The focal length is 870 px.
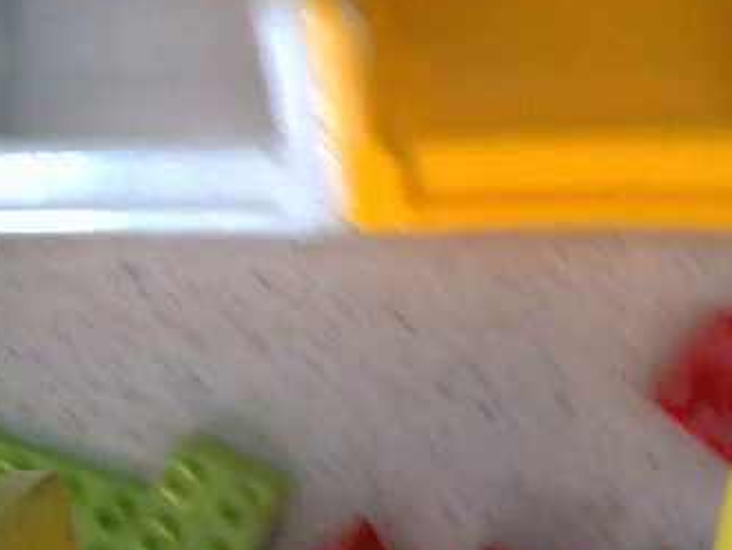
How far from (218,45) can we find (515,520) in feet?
0.519

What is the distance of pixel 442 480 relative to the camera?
242 millimetres

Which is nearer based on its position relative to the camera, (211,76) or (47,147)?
(47,147)

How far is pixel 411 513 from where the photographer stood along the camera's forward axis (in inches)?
9.57

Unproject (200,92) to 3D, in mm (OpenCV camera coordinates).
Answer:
(-49, -54, 254)

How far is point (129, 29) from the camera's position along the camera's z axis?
257mm

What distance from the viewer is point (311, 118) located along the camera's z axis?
0.625ft

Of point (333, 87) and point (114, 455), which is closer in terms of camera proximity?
point (333, 87)

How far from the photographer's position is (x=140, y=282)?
0.845 feet

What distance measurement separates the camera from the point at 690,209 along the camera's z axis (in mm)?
202

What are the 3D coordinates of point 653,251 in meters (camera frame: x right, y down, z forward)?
(0.078, -0.006, 0.235)

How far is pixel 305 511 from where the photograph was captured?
24.8 cm

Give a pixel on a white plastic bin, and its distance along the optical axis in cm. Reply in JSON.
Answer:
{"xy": [112, 9], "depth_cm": 25.9}

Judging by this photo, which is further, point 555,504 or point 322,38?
point 555,504

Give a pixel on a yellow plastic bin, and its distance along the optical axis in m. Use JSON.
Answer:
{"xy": [600, 198], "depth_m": 0.204}

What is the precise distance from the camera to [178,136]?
10.01 inches

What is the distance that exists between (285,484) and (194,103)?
0.112 metres

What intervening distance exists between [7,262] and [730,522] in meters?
0.228

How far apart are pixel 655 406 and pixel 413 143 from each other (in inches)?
3.92
